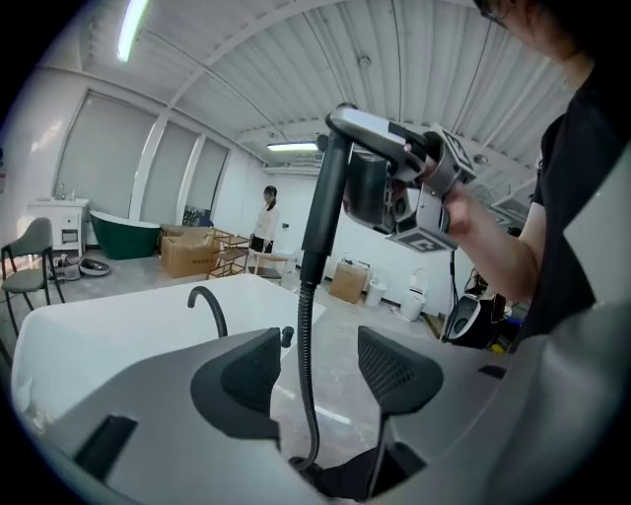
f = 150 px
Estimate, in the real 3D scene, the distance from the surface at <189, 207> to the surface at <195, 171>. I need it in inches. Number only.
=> 34
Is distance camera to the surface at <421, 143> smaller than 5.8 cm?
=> no
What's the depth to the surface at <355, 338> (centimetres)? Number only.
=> 174
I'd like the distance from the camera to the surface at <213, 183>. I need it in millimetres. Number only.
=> 3068
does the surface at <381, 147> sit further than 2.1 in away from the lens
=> yes
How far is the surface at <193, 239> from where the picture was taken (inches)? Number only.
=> 76
